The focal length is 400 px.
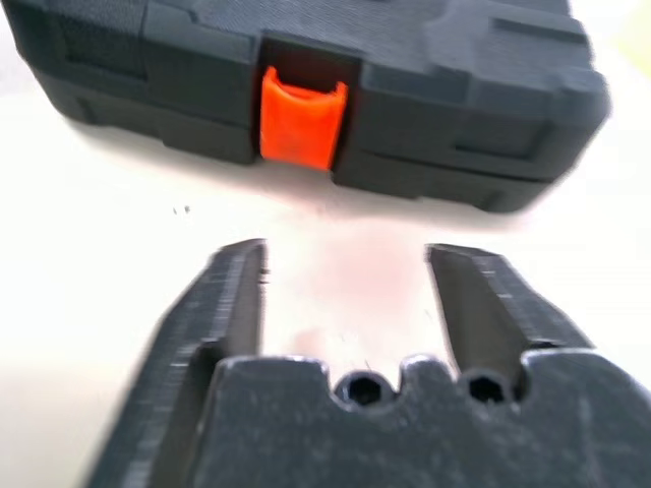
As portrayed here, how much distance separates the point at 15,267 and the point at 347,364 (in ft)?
0.391

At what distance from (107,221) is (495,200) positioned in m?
0.157

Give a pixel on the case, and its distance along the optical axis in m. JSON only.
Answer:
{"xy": [426, 61], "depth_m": 0.136}

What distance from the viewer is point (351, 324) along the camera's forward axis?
0.146 meters

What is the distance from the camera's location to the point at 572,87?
139 mm

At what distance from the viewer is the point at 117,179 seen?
166 mm

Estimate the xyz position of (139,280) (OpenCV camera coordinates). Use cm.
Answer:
(-6.5, 1.5, 14.3)

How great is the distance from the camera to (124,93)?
148 mm

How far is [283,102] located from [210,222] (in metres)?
0.057

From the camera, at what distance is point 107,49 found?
0.138 meters

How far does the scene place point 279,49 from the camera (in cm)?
13.5

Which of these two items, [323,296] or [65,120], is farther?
[65,120]

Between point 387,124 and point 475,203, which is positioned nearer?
point 387,124

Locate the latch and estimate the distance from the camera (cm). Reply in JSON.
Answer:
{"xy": [300, 116], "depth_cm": 13.7}

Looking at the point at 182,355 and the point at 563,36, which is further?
the point at 563,36

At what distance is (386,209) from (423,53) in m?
0.064

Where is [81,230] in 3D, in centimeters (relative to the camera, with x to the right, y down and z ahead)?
(-9.1, -0.3, 15.0)

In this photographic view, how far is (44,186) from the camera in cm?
15.9

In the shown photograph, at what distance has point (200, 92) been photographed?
0.142 m
